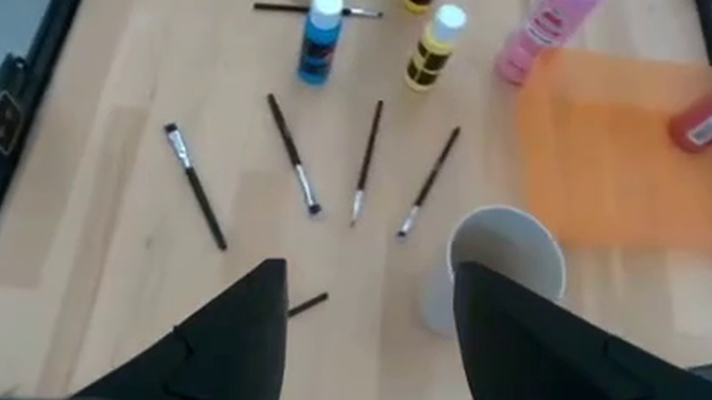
[request] What distance is the cup from the robot's fingertips?
A. 352 millimetres
B. 542 millimetres
[reply] A.
